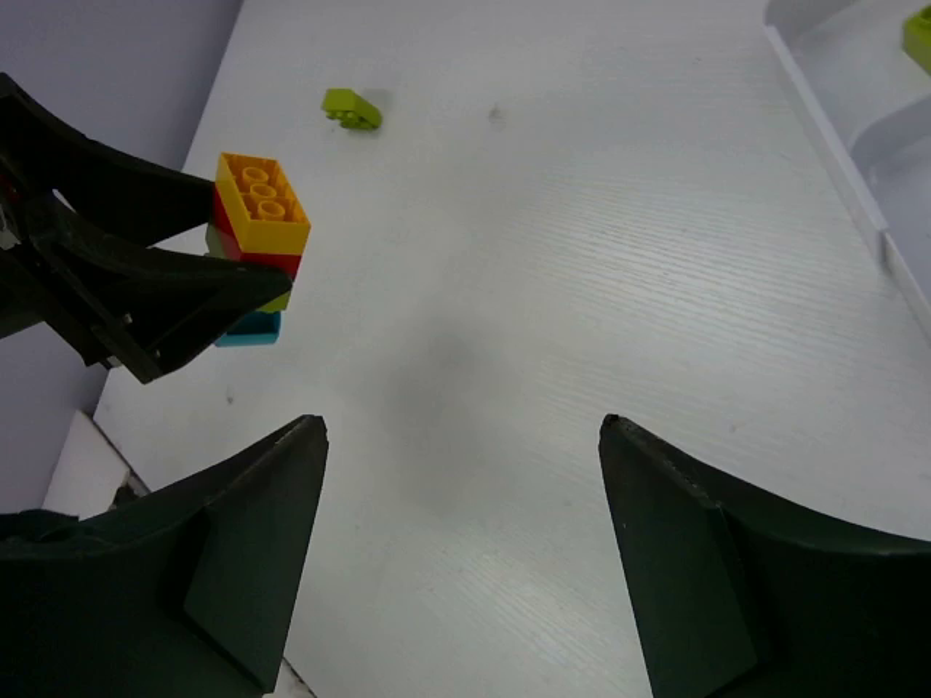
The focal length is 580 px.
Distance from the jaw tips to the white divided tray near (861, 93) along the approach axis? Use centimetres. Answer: 18.9 cm
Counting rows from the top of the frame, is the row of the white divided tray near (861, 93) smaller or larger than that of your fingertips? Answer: smaller
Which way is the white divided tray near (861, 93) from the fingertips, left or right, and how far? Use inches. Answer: right by 7.5 in
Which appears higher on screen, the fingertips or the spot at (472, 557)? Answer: the fingertips
